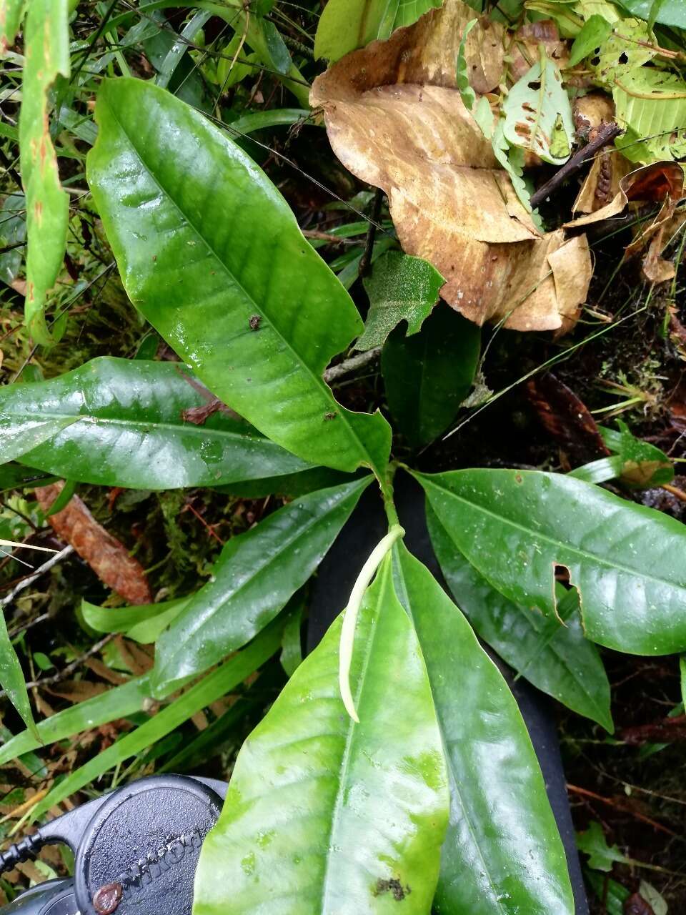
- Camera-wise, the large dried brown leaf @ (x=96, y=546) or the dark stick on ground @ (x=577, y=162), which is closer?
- Should be the dark stick on ground.
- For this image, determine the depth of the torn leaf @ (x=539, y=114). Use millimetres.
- The depth is 380 mm.
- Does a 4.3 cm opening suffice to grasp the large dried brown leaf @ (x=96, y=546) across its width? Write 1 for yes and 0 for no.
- 1
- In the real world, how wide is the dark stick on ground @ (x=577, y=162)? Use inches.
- Roughly 0.2 in.
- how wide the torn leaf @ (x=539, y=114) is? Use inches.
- 1.1 in
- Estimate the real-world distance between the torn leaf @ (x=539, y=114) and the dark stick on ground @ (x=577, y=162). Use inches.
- About 1.1 in.
